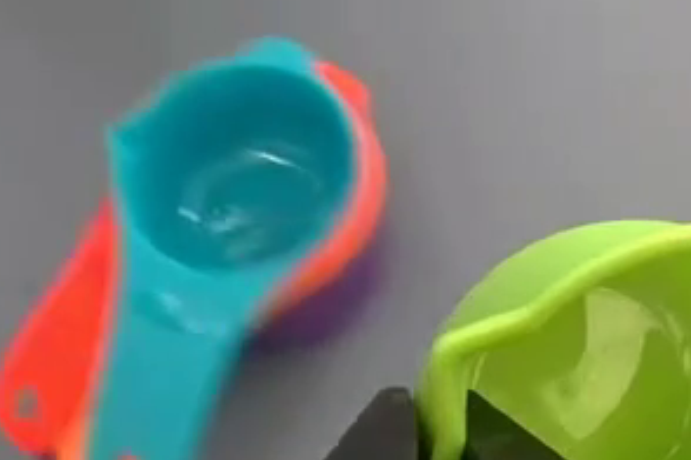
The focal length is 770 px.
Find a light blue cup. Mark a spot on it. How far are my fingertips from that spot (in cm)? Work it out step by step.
Where the fingertips would meet: pixel (445, 442), depth ≈ 10.9 cm
Light blue cup: pixel (231, 156), depth ≈ 24.4 cm
Ahead = object depth − fingertip depth = 24.4 − 10.9 = 13.5 cm
Right of the fingertips ≈ -5.4 cm
Down from the fingertips ≈ -6.7 cm
Total distance = √(ahead² + right² + down²) = √(13.5² + (-5.4)² + (-6.7)²) = 16.0 cm
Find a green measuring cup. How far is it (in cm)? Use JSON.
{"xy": [687, 348], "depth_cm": 12.2}
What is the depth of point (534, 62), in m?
0.290
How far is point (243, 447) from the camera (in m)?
0.248
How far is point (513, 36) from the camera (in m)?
0.296
